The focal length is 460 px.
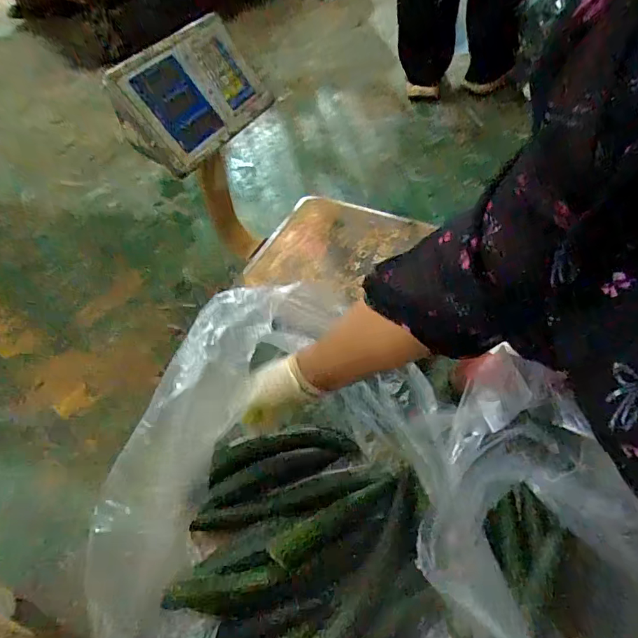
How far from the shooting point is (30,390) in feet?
2.71

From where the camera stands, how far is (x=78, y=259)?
944mm

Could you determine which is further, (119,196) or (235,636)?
(119,196)

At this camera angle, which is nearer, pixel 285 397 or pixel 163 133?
pixel 285 397

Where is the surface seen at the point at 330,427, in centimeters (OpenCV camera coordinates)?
(1.7, 16.2, 67.6)

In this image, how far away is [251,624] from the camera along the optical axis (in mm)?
517

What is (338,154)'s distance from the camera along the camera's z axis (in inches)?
51.37

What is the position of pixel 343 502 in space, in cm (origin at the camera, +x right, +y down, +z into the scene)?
(3.1, 22.8, 56.3)

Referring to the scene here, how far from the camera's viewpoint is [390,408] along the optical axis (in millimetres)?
557

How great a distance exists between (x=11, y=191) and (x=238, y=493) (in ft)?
3.20

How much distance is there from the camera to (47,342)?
2.862 ft

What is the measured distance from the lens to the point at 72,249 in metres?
0.94

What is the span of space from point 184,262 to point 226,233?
0.12 m

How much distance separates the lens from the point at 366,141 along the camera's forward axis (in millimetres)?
1296

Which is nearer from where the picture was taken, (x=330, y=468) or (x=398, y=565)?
(x=398, y=565)

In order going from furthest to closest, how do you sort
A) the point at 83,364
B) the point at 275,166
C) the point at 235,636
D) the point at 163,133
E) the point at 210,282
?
1. the point at 275,166
2. the point at 210,282
3. the point at 83,364
4. the point at 163,133
5. the point at 235,636

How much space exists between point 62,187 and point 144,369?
56.3 centimetres

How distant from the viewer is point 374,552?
1.769 ft

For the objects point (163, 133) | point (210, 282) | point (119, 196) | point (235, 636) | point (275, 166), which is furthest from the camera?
point (275, 166)

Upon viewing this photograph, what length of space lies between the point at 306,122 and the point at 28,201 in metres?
0.73

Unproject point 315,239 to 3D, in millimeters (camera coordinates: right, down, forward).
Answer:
(-6, -148, 845)

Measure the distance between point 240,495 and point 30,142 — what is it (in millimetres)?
1072

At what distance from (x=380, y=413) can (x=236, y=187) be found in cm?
75.2
